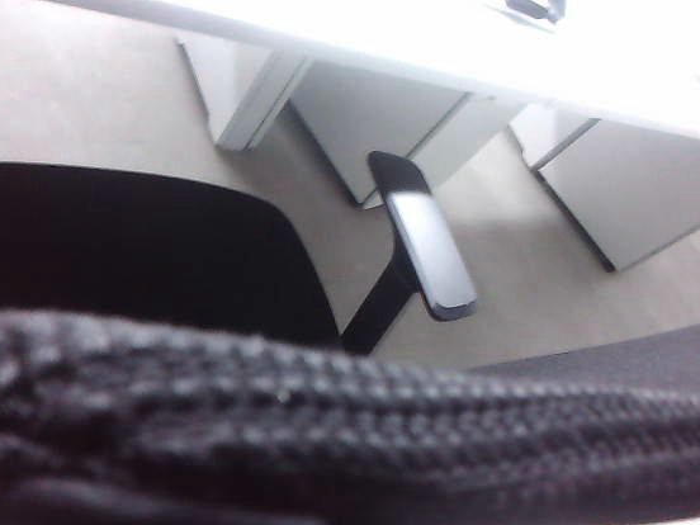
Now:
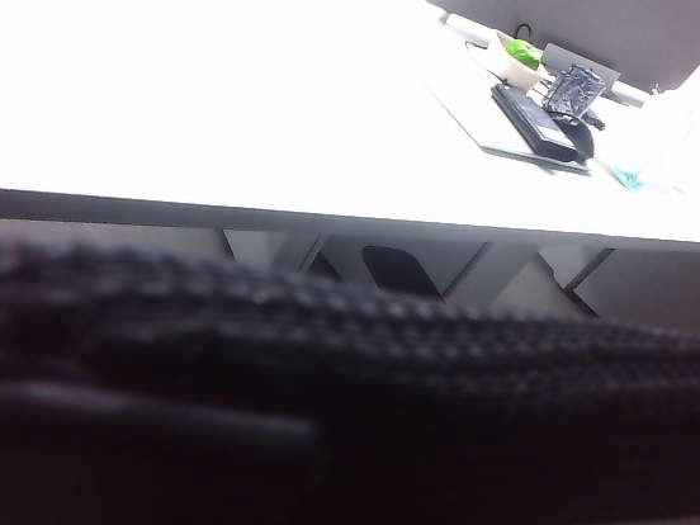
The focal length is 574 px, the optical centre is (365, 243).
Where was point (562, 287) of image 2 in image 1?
[529, 165]
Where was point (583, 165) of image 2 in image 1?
[553, 25]
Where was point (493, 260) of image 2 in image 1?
[461, 125]
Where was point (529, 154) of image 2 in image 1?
[500, 6]
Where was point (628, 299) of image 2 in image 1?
[589, 182]
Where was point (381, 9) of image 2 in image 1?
out of view
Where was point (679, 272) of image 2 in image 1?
[642, 159]
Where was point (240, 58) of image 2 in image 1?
out of view
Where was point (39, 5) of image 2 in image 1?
out of view
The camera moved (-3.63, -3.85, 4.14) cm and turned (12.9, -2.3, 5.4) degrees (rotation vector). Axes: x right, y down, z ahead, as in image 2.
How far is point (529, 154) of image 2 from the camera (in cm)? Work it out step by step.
Same point in image 1: (500, 6)
Lens distortion: small
Without the rotation = (500, 6) rotated by (-12.9, 2.3, -5.4) degrees = (499, 133)
Shift in x = 499 - 529 = -30 px
Pixels from centre = 499 - 365 = 134 px
Depth = (focal length * move right - pixels from centre * move ahead) / shift = (574 * (-3.63) - 134 * 4.14) / (-30) = (-2083.62 - 554.76) / (-30) = -2638.38 / (-30) = 87.9 cm
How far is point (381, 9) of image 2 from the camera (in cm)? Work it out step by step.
Same point in image 1: out of view, so can't triangulate
Depth ~ 114.4 cm
